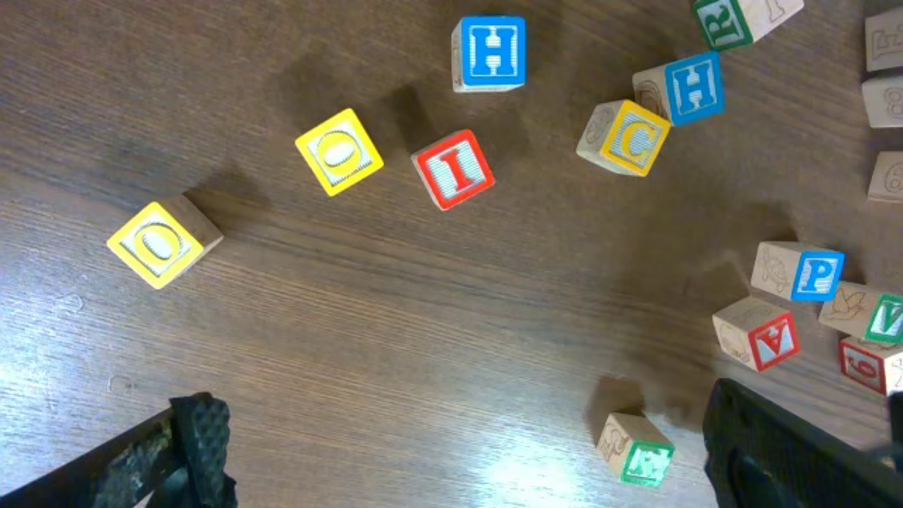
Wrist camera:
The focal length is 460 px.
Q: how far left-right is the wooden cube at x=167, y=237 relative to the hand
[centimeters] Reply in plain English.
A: The side offset from the fingertips to the wooden cube at x=167, y=237 works out to 12.9 cm left.
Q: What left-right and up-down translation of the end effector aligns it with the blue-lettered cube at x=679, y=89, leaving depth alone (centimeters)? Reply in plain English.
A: Aligning the claw with the blue-lettered cube at x=679, y=89 in the gripper frame takes 11.5 cm right and 4.6 cm up.
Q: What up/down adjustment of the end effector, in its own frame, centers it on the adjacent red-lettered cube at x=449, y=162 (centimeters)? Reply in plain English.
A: The up/down move of the end effector in its own frame that lines it up with the adjacent red-lettered cube at x=449, y=162 is 1.5 cm up.
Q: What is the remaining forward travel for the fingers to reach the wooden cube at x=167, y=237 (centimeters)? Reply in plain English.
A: The remaining forward travel before the fingers are even with the wooden cube at x=167, y=237 is 11.9 cm.
